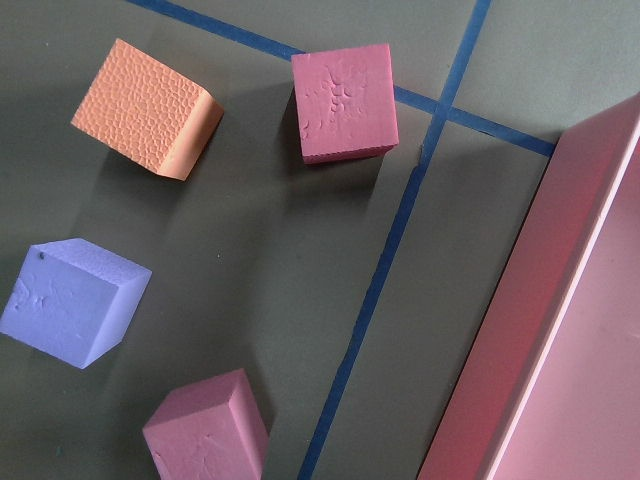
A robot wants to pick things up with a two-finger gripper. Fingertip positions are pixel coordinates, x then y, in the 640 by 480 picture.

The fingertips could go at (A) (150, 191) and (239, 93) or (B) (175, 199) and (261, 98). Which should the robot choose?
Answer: A

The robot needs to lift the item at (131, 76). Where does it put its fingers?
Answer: [[133, 177], [185, 58]]

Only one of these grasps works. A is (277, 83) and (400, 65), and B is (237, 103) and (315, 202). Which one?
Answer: A

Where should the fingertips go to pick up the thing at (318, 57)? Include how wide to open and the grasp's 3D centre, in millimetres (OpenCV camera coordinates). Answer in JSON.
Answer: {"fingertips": [[282, 117], [403, 103]], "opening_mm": 82, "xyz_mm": [15, -86, 312]}

